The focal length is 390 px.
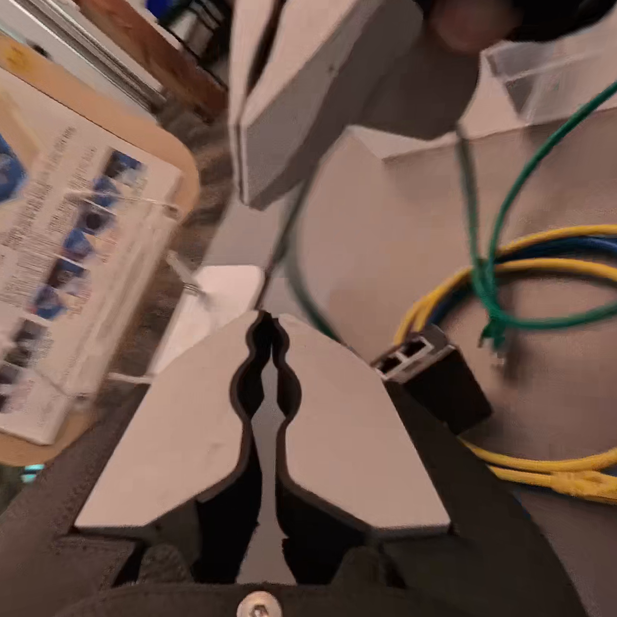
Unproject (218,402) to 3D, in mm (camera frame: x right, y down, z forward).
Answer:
(-21, 22, 86)

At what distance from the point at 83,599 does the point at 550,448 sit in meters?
0.24

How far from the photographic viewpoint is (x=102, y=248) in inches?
13.76

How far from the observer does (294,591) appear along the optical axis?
0.161ft

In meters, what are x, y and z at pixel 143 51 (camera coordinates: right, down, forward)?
(-1.083, -1.619, 2.583)

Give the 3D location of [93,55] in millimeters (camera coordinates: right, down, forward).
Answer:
(-2204, -2505, 4009)

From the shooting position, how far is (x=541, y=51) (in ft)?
0.90

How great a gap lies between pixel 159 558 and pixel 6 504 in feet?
12.53

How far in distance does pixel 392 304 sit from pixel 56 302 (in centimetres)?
29.4

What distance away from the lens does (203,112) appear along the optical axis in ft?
9.66

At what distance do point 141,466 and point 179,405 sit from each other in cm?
1.7

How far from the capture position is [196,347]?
0.10 m

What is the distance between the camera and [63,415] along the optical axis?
1.044ft

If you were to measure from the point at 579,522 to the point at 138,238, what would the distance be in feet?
1.24

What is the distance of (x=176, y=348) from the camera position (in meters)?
0.52

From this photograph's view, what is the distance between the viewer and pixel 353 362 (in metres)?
0.10

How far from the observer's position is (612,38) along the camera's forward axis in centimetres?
25.5

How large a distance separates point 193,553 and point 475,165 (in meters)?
0.36
